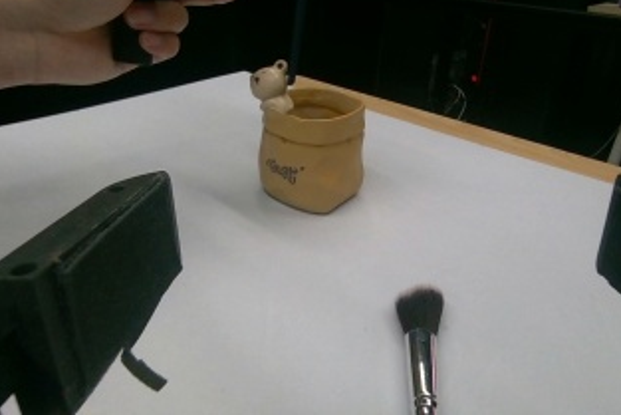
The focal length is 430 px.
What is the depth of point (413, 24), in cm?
149.6
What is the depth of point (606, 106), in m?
1.509
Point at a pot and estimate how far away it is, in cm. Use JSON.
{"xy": [314, 149], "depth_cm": 30.4}
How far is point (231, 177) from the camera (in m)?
0.378
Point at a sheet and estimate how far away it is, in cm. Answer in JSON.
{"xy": [288, 294], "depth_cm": 25.4}
